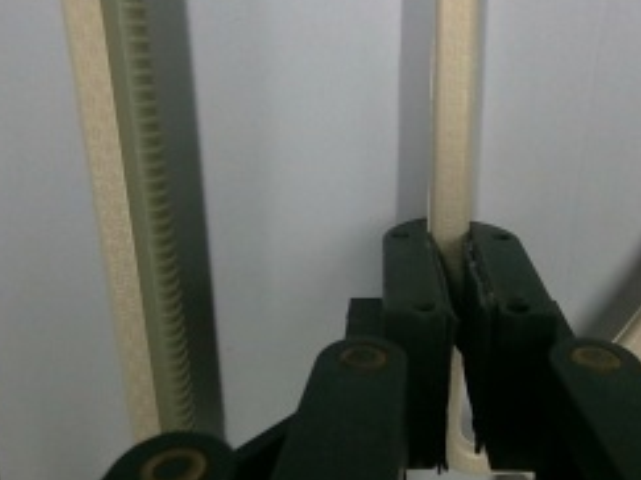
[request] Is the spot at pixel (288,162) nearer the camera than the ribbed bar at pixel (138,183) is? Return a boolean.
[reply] false
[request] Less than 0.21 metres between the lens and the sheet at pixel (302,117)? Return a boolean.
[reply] true
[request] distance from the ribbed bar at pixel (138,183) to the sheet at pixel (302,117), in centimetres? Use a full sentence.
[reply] The estimated distance from the sheet at pixel (302,117) to the ribbed bar at pixel (138,183) is 3.2 centimetres.
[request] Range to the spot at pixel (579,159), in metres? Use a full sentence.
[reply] The range from the camera to the spot at pixel (579,159) is 0.099 metres.
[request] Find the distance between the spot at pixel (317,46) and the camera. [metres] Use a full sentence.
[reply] The estimated depth of the spot at pixel (317,46) from the camera is 0.100 metres.
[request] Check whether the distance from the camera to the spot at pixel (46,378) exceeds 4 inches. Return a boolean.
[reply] true
